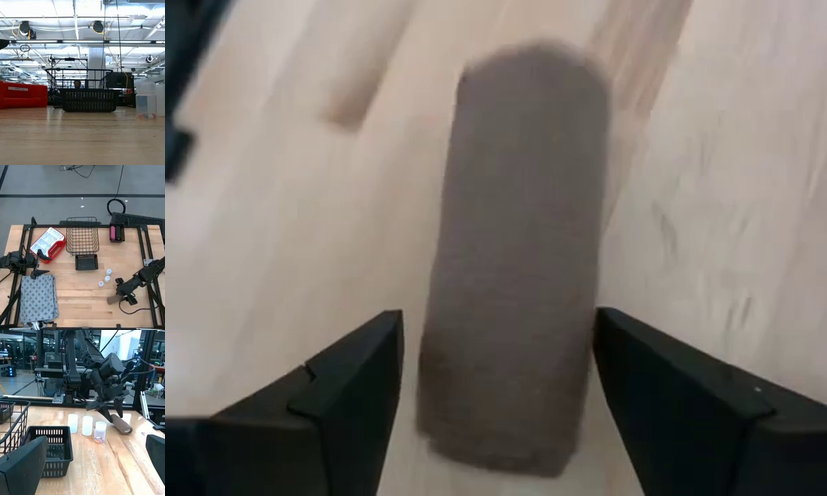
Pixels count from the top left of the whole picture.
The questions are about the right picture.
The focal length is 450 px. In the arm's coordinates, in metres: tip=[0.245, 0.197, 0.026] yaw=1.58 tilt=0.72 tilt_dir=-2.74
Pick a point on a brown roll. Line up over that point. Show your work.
Brown roll: pixel (514, 262)
Going straight down, the gripper lands at: (500, 332)
Error right in the image ~ 0.004 m
Error up in the image ~ 0.017 m
Image right, in the arm's axes = (cos(yaw), sin(yaw)) = (cos(1.58), sin(1.58)) = (-0.009, 1.000)
Image up, in the arm's axes = (-sin(yaw), cos(yaw)) = (-1.000, -0.009)
Move = error right * image right + error up * image up = 0.004 * (-0.009, 1.000) + 0.017 * (-1.000, -0.009) = (-0.017, 0.004) m
New position = tip + move = (0.245, 0.197) + (-0.017, 0.004) = (0.228, 0.201) m
Distance to move = sqrt((-0.017)**2 + 0.004**2) = 0.017 m
Lined up before the move (within 0.02 m)? 0.017 < 0.02, so yes
